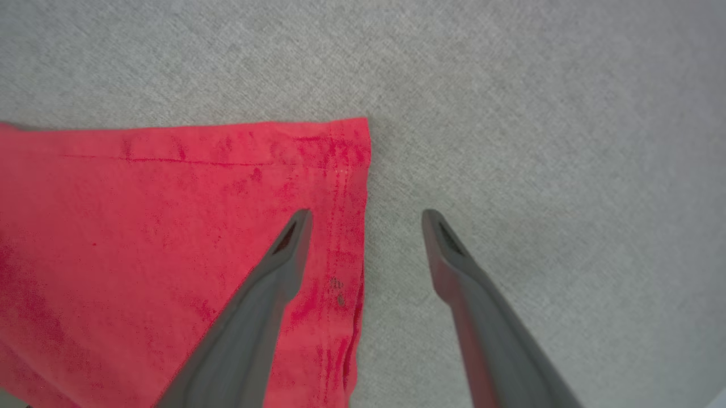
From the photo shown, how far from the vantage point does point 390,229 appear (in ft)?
0.48

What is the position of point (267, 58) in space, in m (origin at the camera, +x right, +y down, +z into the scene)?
(-0.043, -0.065, 0.126)

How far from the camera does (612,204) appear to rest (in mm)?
157

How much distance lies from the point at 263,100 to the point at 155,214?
0.08 meters

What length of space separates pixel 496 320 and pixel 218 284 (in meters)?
0.14

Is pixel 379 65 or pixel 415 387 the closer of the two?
pixel 379 65

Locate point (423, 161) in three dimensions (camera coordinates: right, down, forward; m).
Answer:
(0.032, -0.020, 0.140)

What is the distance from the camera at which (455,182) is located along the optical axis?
5.65 inches

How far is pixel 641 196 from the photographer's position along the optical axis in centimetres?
15.9

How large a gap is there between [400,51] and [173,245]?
14.9 cm

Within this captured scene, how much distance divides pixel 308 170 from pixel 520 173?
0.11 m

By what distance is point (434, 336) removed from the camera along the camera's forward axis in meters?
0.16

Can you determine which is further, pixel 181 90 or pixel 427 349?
pixel 427 349

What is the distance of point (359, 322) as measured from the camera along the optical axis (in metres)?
0.15

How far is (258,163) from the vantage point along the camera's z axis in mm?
135

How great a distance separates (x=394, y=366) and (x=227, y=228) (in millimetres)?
127

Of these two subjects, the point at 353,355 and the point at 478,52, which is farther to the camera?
the point at 353,355

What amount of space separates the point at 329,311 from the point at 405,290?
0.04 metres

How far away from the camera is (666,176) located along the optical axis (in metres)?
0.16

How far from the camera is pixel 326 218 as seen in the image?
0.14m

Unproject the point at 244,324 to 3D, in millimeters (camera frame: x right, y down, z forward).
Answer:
(-26, 28, 62)
